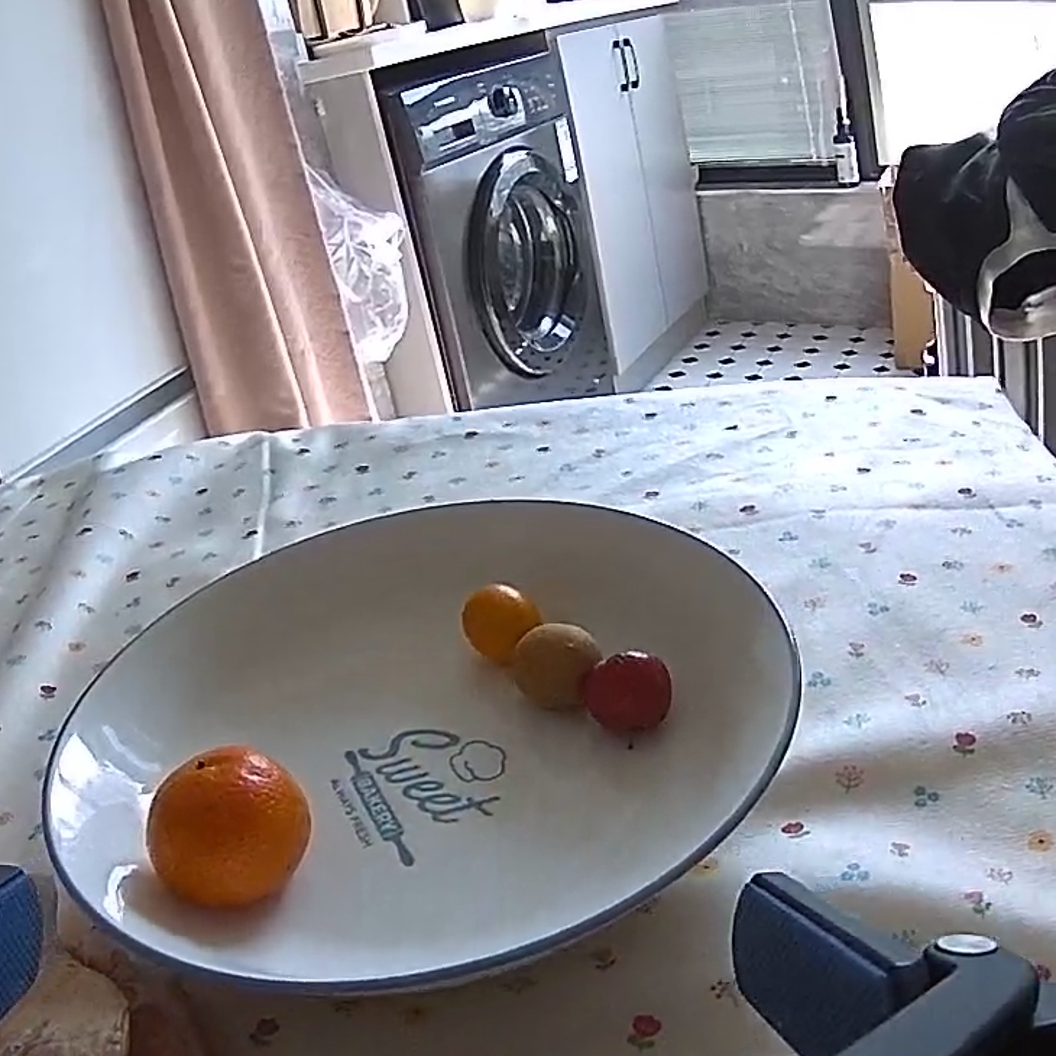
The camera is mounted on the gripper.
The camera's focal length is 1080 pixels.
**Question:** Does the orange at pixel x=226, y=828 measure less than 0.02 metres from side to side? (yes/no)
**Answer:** no

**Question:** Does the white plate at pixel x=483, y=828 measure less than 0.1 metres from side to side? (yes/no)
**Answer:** no

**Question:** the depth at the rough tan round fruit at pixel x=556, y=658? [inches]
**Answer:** 12.3 inches

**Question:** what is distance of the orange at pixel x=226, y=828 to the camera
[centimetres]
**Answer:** 26.3 centimetres

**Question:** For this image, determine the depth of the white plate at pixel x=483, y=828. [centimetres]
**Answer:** 28.5 centimetres

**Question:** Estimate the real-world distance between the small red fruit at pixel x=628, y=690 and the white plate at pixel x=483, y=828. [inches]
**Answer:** 2.2 inches

